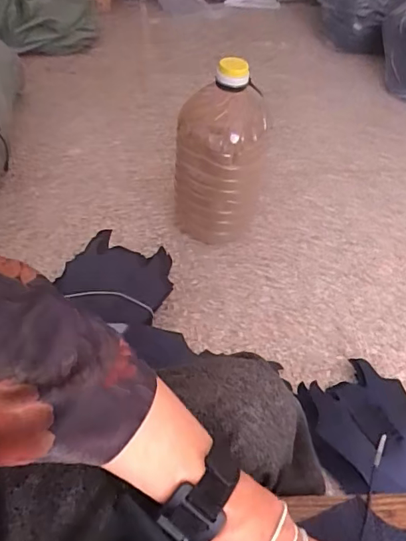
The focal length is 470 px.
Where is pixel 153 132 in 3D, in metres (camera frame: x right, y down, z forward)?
(-0.131, -0.372, 1.261)

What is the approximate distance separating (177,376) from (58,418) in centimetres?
12.9

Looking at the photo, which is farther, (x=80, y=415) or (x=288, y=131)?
(x=288, y=131)

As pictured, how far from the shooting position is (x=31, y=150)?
1.252 metres

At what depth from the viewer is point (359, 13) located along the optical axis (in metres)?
1.368

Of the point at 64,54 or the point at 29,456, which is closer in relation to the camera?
the point at 29,456

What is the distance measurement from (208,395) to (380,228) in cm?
84.7

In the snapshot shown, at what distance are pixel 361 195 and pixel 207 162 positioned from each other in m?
0.467

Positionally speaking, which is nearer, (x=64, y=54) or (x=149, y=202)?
(x=149, y=202)

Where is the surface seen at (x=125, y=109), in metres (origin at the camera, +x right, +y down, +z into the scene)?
(-0.216, -0.452, 1.313)

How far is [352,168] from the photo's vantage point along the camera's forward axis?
47.73 inches

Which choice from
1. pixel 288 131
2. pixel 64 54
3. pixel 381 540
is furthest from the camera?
pixel 64 54

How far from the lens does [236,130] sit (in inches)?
34.20

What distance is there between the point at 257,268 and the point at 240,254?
0.054 metres

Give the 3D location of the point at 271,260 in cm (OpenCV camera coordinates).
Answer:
(15.3, -2.4, 104.2)

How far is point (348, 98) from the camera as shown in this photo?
1.353 meters

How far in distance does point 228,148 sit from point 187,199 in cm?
20.2

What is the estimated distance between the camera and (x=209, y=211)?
100.2cm

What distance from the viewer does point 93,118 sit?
4.426 ft

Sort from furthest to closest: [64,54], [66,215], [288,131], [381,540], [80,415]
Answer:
[64,54] → [288,131] → [66,215] → [381,540] → [80,415]

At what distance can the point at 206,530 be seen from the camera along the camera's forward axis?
295mm

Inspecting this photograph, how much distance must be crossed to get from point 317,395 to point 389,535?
1.446ft

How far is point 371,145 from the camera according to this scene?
4.154 ft
